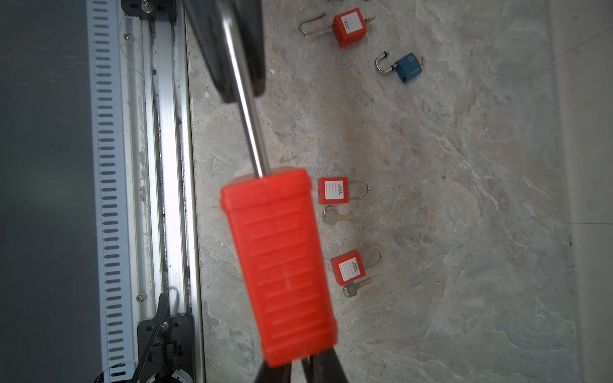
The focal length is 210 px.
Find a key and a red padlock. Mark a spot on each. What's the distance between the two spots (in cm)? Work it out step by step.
Key: pixel (350, 289), depth ≈ 36.1 cm
Red padlock: pixel (348, 266), depth ≈ 34.2 cm
Difference in the image plane ≈ 4.1 cm
Depth difference = 36.1 − 34.2 = 1.9 cm
Distance = √(difference in the image plane² + depth difference²) = √(4.1² + 1.9²) = 4.5 cm
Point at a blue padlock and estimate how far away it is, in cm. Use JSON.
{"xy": [407, 67], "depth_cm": 37.7}
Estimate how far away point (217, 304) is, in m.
0.330
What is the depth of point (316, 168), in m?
0.360
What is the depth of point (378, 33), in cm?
38.6
